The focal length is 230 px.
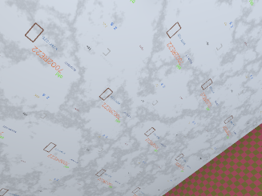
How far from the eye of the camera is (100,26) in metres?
0.392

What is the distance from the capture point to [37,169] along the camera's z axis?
50.2 centimetres

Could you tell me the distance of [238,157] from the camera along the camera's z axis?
717 millimetres

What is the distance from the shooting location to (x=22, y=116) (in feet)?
1.374

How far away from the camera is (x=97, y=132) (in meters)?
0.510

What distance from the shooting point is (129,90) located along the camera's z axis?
18.97 inches
